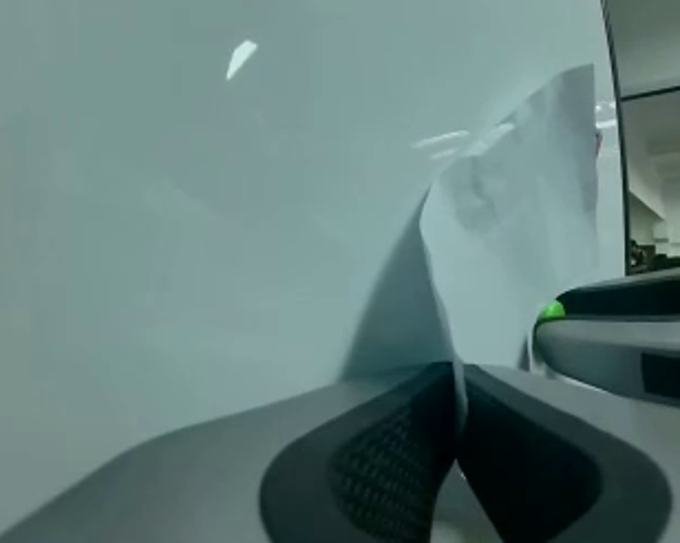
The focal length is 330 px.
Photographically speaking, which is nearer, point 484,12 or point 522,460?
point 522,460

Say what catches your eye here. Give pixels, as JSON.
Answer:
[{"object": "sheet", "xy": [500, 232]}]

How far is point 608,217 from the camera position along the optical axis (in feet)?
0.827

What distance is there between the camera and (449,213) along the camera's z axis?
122mm

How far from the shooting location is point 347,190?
94 mm

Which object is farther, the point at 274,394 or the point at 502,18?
the point at 502,18

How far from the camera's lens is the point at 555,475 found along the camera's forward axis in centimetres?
6.1

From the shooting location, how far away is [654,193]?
5.712 ft

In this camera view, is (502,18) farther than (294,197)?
Yes

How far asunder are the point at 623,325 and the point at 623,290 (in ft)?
0.123

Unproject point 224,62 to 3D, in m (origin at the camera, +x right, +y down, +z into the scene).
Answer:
(-0.030, -0.047, 0.072)

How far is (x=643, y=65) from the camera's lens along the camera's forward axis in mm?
1305

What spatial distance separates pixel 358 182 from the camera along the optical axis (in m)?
0.095

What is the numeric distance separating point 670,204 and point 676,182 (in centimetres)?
21.6

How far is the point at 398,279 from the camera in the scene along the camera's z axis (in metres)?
0.107

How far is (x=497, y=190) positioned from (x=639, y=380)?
11.6 centimetres

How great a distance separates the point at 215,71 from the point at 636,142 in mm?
2847

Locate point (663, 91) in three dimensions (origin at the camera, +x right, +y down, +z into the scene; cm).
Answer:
(206.2, -114.4, 127.8)
